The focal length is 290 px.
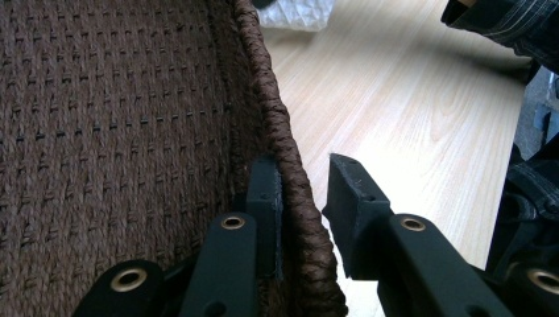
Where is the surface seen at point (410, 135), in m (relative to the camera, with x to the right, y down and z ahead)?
(0.121, -0.022, 0.264)

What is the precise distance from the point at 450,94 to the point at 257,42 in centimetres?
24.0

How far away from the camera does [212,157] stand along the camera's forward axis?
0.204m

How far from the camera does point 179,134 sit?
0.682 ft

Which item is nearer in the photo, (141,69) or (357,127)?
(141,69)

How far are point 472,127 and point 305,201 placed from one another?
267 mm

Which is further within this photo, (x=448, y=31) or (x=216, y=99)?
(x=448, y=31)

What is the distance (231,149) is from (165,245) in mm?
76

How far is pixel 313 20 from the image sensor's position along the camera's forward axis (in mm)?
245

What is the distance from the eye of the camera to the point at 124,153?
0.645 feet

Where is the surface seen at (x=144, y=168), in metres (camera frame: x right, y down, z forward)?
(-0.092, 0.006, 0.194)

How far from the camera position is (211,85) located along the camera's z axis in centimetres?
22.8

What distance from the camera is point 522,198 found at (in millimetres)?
311

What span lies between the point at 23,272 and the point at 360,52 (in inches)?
12.93

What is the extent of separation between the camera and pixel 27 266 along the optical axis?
6.38 inches

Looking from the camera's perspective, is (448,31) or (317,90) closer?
(317,90)

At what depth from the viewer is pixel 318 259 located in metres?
0.079

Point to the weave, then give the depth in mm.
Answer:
(99,119), 204 mm
